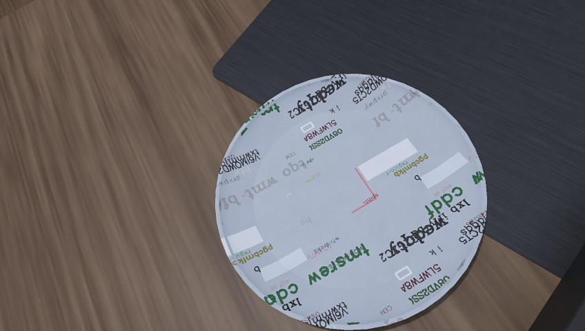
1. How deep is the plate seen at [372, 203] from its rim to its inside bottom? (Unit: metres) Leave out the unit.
0.011
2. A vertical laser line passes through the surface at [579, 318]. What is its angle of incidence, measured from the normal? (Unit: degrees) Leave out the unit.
1
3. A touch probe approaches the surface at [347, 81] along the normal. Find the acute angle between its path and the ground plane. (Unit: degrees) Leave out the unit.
51
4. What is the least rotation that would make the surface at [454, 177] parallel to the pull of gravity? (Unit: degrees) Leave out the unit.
67
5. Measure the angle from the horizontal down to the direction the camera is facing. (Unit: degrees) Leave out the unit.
65
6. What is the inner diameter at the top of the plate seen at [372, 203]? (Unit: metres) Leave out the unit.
0.172
